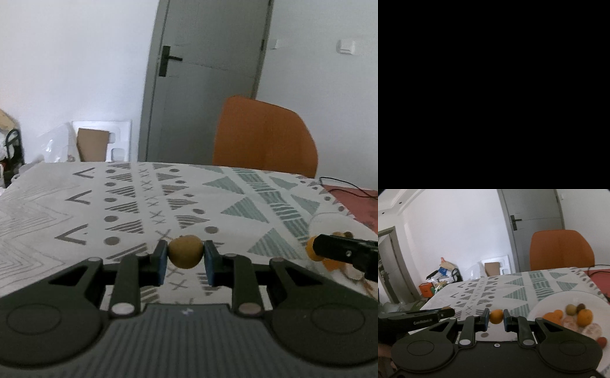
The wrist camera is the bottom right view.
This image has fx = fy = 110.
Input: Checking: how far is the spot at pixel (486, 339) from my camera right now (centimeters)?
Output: 21.5 cm
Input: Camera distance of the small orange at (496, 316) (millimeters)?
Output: 118 mm
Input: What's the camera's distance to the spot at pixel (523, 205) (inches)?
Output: 47.0 in
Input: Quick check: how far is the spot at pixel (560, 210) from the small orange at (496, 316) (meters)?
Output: 1.746 m
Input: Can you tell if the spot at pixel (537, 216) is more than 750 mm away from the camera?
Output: yes
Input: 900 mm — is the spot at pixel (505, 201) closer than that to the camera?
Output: no
